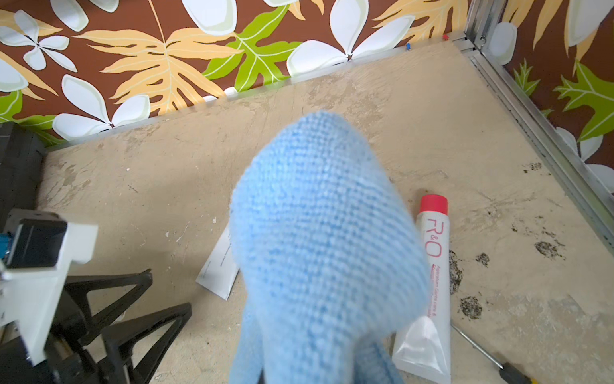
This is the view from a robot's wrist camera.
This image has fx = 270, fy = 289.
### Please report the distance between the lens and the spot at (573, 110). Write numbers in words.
Thirty-seven centimetres.

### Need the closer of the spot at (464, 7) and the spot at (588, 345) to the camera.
The spot at (588, 345).

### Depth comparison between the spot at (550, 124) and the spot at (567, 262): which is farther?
The spot at (550, 124).

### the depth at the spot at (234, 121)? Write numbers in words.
Forty-six centimetres.

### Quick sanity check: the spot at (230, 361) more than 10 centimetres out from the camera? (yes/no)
Yes.

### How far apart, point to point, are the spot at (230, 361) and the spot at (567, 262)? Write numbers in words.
Thirty-five centimetres.

